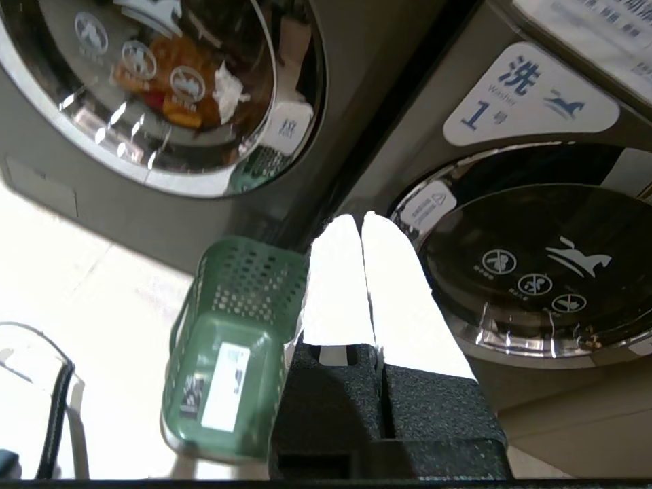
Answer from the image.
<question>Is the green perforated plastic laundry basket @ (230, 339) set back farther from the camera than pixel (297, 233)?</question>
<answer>yes</answer>
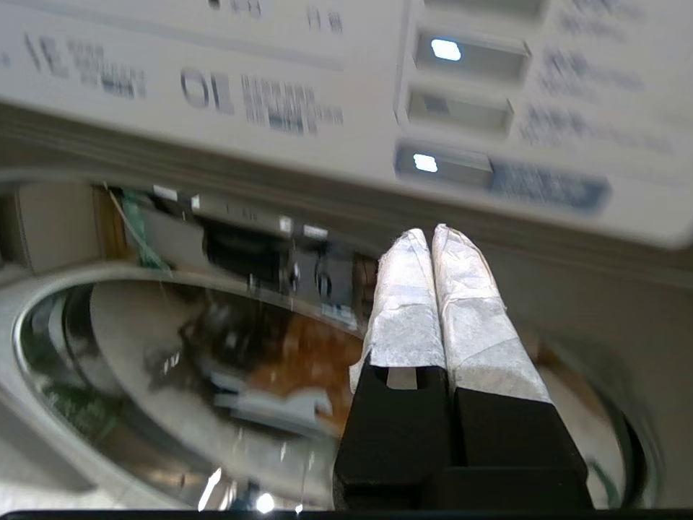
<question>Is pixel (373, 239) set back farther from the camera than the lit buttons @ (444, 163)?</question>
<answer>yes</answer>
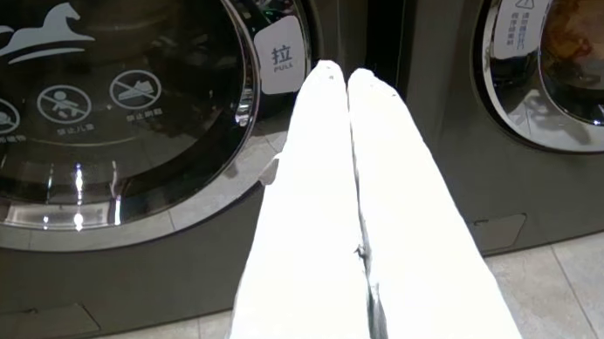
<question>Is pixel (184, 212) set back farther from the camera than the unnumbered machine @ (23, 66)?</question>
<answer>yes</answer>
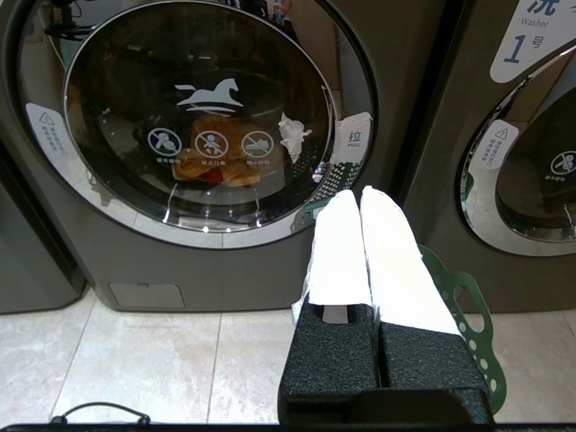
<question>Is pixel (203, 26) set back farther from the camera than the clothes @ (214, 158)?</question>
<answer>no</answer>
